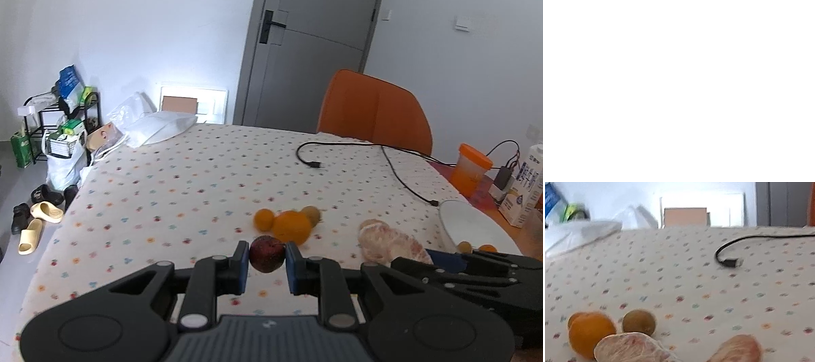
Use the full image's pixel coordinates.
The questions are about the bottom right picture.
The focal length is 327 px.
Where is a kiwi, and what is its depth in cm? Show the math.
Location: (639, 322)
Endpoints: (622, 319), (656, 324)
Size in pixels = √((656 - 622)² + (324 - 319)²) = 34 px
Real size ≈ 2.8 cm
Depth = focal length · real size / size in pixels = 327 · 2.8 / 34 = 26.9 cm
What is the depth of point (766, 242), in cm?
43.4
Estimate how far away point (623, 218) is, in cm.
166.3
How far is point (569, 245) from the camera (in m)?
0.499
